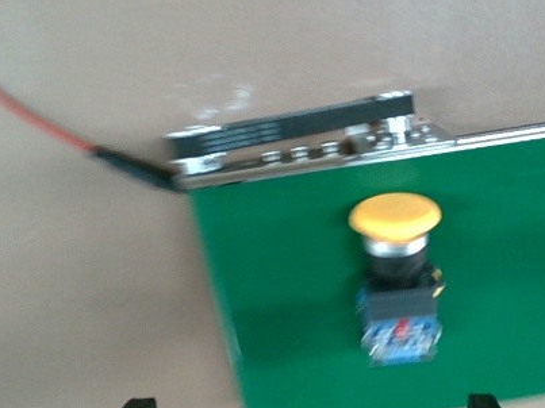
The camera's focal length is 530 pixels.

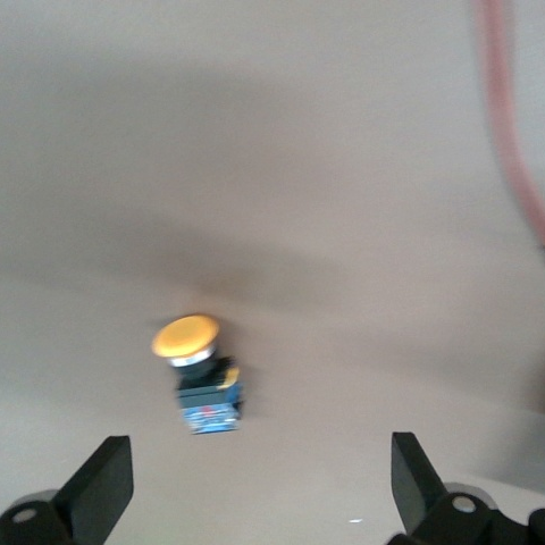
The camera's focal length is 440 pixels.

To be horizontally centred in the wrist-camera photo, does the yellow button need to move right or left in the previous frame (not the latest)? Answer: left
